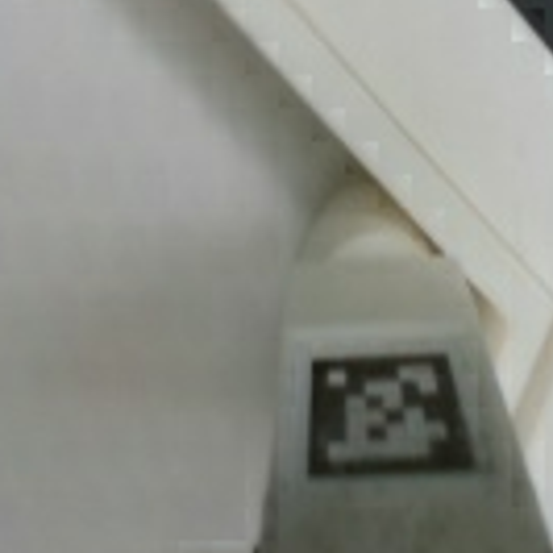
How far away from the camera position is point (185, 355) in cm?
15.2

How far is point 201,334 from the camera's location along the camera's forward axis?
151 mm

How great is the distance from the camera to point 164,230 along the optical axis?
0.148 meters

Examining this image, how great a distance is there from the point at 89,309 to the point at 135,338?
0.010 m

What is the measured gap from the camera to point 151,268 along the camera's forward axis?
149 millimetres

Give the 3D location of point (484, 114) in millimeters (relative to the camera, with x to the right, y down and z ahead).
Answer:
(37, -16, 113)

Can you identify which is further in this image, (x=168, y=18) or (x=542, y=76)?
(x=168, y=18)

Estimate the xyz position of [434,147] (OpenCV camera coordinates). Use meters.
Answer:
(0.028, -0.013, 0.115)

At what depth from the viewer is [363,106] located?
11.4cm

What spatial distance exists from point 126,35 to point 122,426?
0.164ft

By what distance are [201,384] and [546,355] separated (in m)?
0.076

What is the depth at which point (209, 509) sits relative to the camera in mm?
158

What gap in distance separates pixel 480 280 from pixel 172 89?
0.068 m

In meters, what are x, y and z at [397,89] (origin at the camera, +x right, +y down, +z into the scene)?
(0.021, -0.018, 0.113)

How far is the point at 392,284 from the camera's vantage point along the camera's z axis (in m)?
0.102

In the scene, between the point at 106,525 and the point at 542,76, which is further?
the point at 106,525

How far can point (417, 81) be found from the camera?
113 mm

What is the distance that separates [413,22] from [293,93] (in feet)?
0.119

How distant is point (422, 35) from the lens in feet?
0.366

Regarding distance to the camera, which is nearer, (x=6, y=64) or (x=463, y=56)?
(x=463, y=56)

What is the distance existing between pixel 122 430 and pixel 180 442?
0.013m
